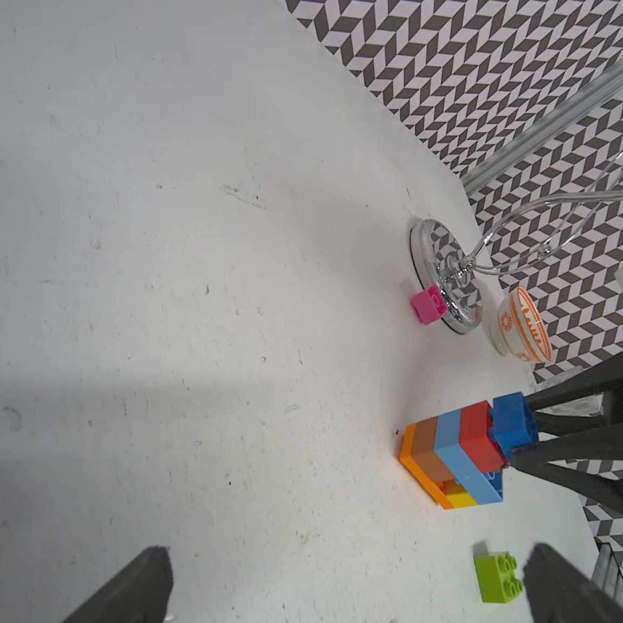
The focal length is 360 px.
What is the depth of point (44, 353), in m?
0.137
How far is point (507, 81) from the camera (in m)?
0.607
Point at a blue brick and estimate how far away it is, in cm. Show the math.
Position in the image: (511, 426)
Endpoints: (491, 435), (532, 414)
Size in pixels = √((532 − 491)² + (435 − 414)²) = 46 px
Real size ≈ 2.8 cm
Depth = focal length × real size ÷ size in pixels = 360 × 2.8 ÷ 46 = 21.9 cm
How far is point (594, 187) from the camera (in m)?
0.681
